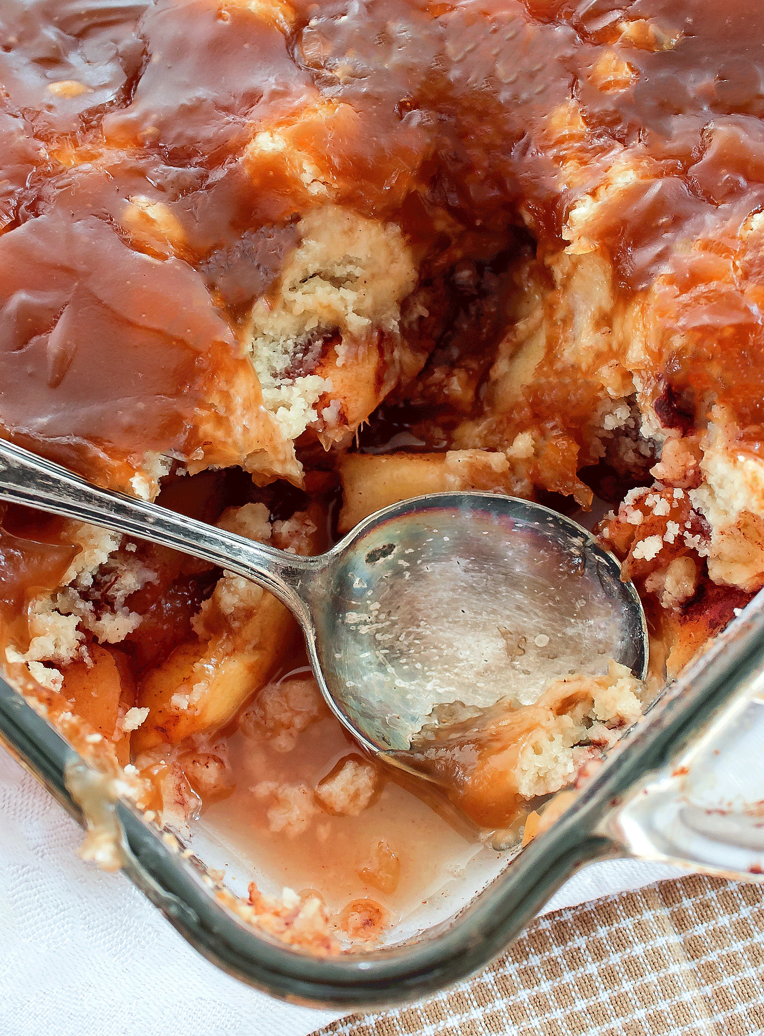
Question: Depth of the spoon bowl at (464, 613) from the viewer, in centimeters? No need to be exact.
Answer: Roughly 23 cm.

